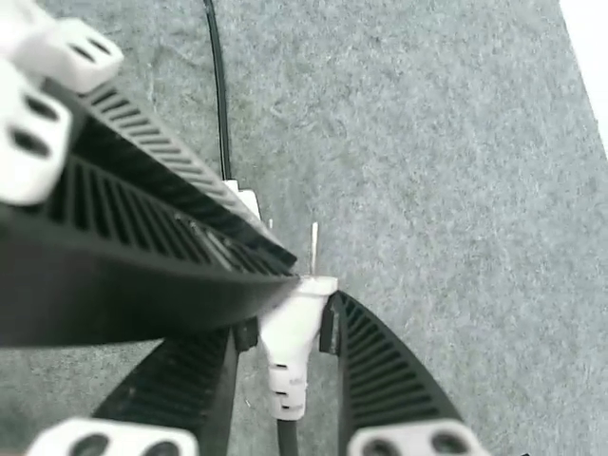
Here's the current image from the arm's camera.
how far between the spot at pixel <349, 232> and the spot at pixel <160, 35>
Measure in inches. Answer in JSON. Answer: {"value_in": 6.7}
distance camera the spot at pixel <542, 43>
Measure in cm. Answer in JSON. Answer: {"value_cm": 39.4}
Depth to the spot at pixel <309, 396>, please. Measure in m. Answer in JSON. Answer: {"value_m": 0.276}
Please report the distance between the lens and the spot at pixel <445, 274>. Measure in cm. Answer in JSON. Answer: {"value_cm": 32.8}
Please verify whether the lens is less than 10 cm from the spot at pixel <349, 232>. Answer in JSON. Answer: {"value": false}
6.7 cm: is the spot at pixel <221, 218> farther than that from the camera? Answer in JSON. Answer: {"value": true}
